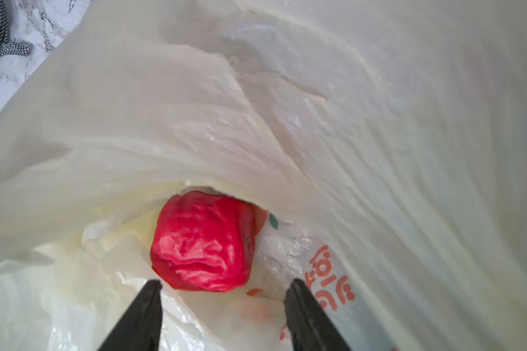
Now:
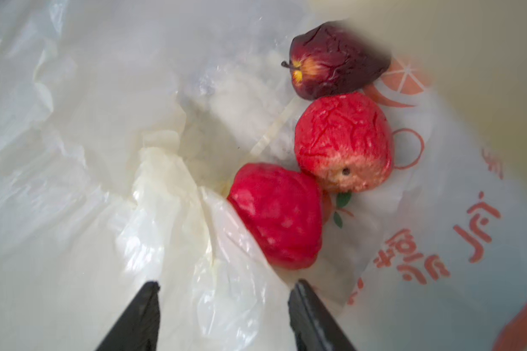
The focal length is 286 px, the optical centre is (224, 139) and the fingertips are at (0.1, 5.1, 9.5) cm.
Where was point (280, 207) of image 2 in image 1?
[204, 246]
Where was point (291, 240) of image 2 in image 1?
[217, 274]
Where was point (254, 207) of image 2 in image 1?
[179, 251]
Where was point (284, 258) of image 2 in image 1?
[214, 290]
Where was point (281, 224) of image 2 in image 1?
[208, 261]
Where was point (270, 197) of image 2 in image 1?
[193, 238]
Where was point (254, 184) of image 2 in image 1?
[176, 228]
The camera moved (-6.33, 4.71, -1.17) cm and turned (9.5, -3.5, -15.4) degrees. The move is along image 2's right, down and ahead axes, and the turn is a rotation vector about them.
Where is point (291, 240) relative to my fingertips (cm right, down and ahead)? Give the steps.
Match in image 1: (217, 274)
Lens distortion: small
With the camera's turn undone = (217, 274) rotated by (-9.5, 3.5, 15.4) degrees = (189, 331)
Disparity in x = 189 - 291 = -102 px
Pixels from centre = 189 - 224 = -35 px
Depth = (focal length · move right - pixels from centre · move ahead) / disparity = (286 · (-6.33) - (-35) · (-1.17)) / (-102) = (-1810.38 - 40.95) / (-102) = -1851.33 / (-102) = 18.2 cm
Right of the camera ≈ 4.3 cm
Down from the camera ≈ 6.0 cm
From the fingertips = (right, down, depth) - fingertips = (4.3, 6.0, 18.2) - (0.1, 5.1, 9.5) = (4.2, 0.9, 8.7) cm
Between the fingers? no
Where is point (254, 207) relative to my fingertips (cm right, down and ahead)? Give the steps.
Match in image 1: (179, 251)
Lens distortion: small
With the camera's turn undone = (179, 251) rotated by (-9.5, 3.5, 15.4) degrees = (157, 292)
Disparity in x = 157 - 254 = -97 px
Pixels from centre = 157 - 224 = -67 px
Depth = (focal length · move right - pixels from centre · move ahead) / disparity = (286 · (-6.33) - (-67) · (-1.17)) / (-97) = (-1810.38 - 78.39) / (-97) = -1888.77 / (-97) = 19.5 cm
Right of the camera ≈ 2.1 cm
Down from the camera ≈ 4.3 cm
From the fingertips = (right, down, depth) - fingertips = (2.1, 4.3, 19.5) - (0.1, 5.1, 9.5) = (2.0, -0.8, 10.0) cm
Between the fingers? no
